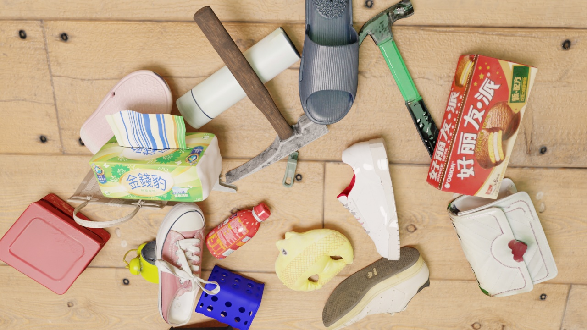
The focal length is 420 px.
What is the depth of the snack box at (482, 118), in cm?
73.5
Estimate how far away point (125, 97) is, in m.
0.750
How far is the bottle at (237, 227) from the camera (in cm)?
83.1
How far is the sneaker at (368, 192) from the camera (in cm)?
79.4
